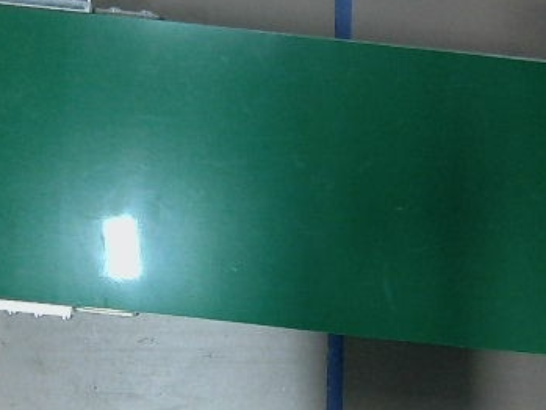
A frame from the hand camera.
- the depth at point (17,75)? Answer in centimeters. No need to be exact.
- 38 centimeters
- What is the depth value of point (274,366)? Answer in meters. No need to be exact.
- 0.45 meters
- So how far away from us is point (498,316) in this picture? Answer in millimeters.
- 375 millimeters
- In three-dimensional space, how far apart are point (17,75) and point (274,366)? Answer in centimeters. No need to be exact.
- 23 centimeters
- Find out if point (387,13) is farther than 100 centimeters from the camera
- no
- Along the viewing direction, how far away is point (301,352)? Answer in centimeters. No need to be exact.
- 45 centimeters
